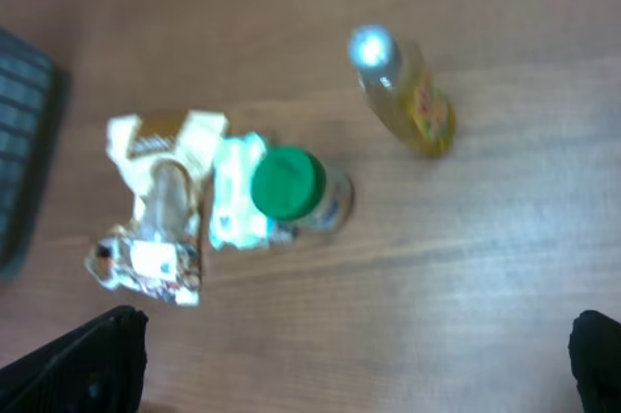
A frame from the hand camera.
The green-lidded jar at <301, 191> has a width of 6 centimeters.
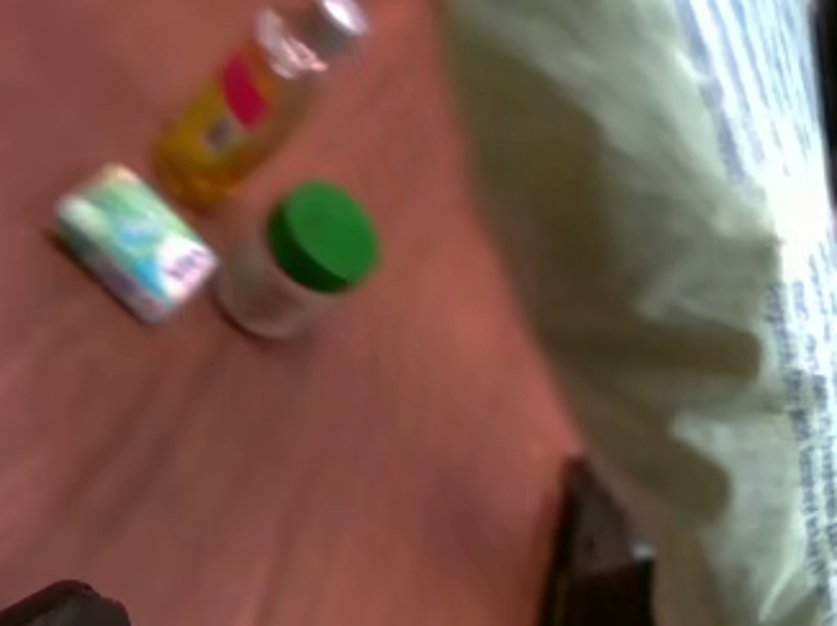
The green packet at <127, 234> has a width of 5 centimeters.
